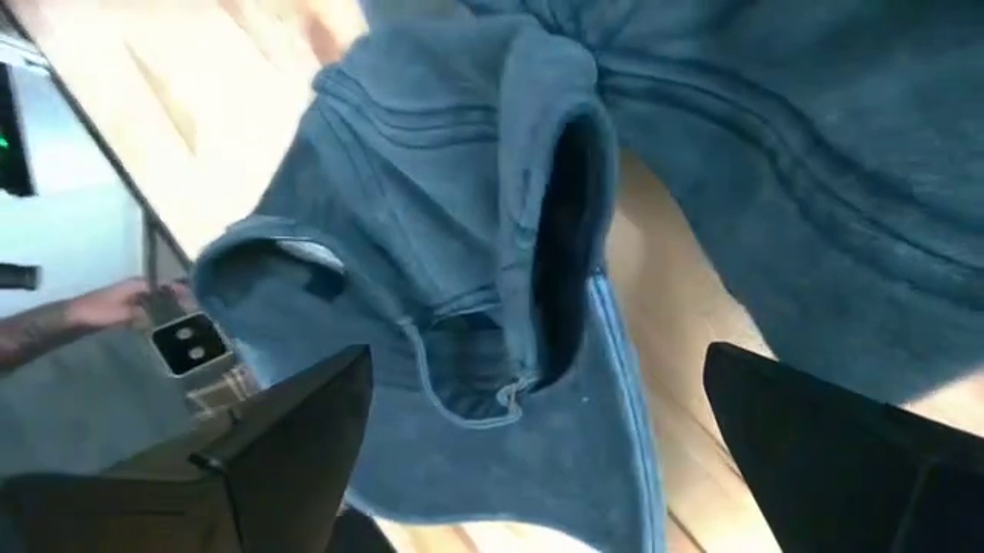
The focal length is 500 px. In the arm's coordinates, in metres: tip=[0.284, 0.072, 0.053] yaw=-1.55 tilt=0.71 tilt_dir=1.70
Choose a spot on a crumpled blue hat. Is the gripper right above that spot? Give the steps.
Crumpled blue hat: pixel (460, 263)
Going straight down, the gripper lands at: (599, 324)
Gap right in the image: about -0.067 m
Gap up in the image: about -0.008 m, ignoring height (the point only appears above the landing spot because of the viewpoint)
Image right, in the arm's axes = (cos(yaw), sin(yaw)) = (cos(-1.55), sin(-1.55)) = (0.021, -1.000)
Image up, in the arm's axes = (-sin(yaw), cos(yaw)) = (1.000, 0.021)
Move = gap right * image right + gap up * image up = -0.067 * (0.021, -1.000) + (-0.008) * (1.000, 0.021) = (-0.009, 0.067) m
Target = tip + move = (0.284, 0.072) + (-0.009, 0.067) = (0.275, 0.139) m
Length of the move = sqrt((-0.009)^2 + 0.067^2) = 0.068 m
Lined up (within 0.02 m)? 0.068 >= 0.02, so no
